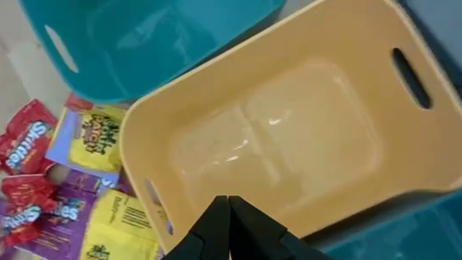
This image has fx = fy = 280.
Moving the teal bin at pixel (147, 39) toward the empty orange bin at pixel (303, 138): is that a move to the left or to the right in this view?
right

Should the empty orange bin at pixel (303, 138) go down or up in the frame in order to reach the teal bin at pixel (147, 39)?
up

